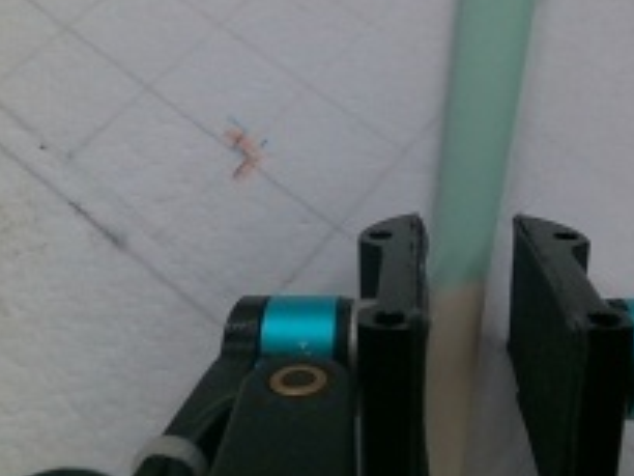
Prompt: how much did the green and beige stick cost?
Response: can't tell from the photo

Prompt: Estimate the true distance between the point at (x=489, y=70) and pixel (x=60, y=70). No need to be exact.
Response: About 8 centimeters.

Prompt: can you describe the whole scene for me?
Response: a black gripper with two open jaws and a teal metallic part reaches over a white surface marked with thin grid lines. a long stick-like object, pale green on one part and beige on the other, runs between the jaws. there's also a small orange and blue mark on the surface to the left.

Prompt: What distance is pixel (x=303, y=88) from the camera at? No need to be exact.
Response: About 13 centimeters.

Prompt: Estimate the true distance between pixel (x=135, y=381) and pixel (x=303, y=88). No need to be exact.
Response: About 6 centimeters.

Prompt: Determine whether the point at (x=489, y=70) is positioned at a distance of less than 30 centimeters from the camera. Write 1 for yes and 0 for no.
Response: 1

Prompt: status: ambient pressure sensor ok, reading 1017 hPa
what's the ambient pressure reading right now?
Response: the ambient pressure reads 1017 hPa.

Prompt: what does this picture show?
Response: it shows a black robot gripper with its jaws open on either side of a long pale green and beige object, above a white surface with faint lines.

